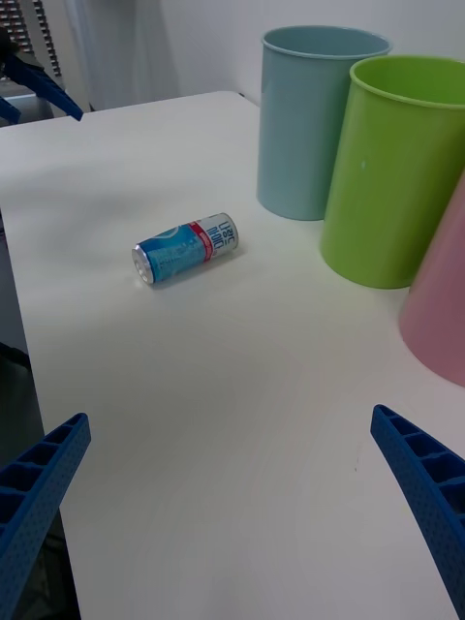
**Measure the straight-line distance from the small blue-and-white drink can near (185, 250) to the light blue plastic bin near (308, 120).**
22.4 cm

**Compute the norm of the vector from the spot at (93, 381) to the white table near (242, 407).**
15.1 cm

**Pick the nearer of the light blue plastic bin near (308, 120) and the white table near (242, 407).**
the white table

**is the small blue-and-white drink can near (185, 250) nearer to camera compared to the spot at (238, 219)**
yes

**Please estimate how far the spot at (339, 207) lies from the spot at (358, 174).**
5.2 cm

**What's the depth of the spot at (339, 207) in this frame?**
45.3 cm

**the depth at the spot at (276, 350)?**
41.4 cm

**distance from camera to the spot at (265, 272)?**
50.3 cm

